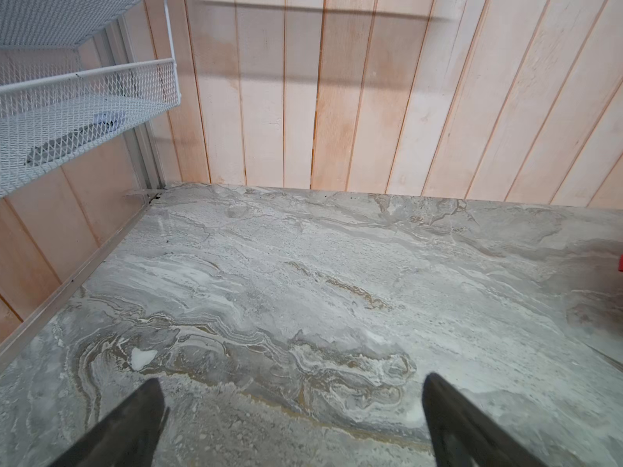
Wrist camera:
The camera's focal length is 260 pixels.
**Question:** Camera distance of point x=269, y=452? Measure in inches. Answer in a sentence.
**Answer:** That's 6.6 in.

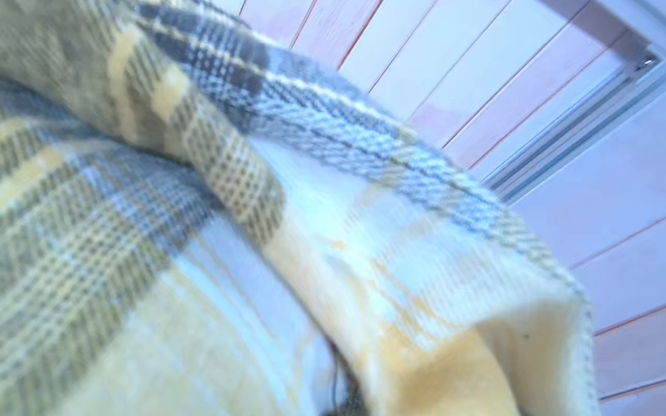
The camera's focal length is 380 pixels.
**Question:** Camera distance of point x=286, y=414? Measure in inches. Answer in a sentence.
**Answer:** That's 2.4 in.

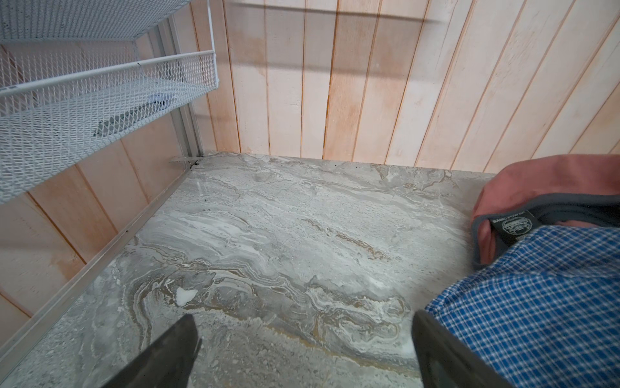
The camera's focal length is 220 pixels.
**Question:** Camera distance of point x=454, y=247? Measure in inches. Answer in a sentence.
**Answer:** That's 11.2 in.

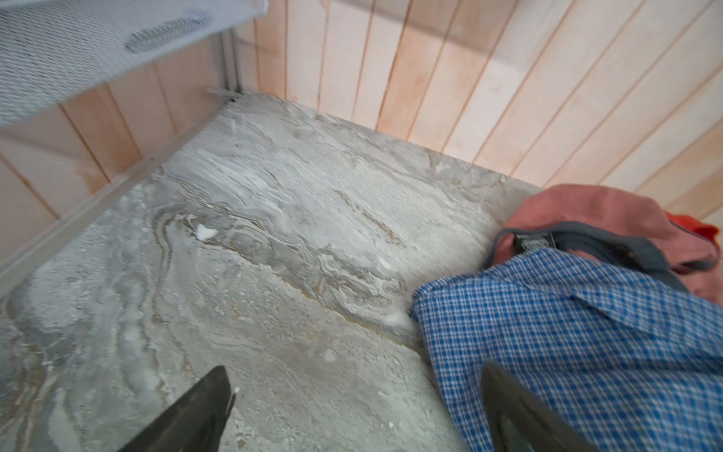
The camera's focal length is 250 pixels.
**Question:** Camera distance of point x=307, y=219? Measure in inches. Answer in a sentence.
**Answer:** That's 12.4 in.

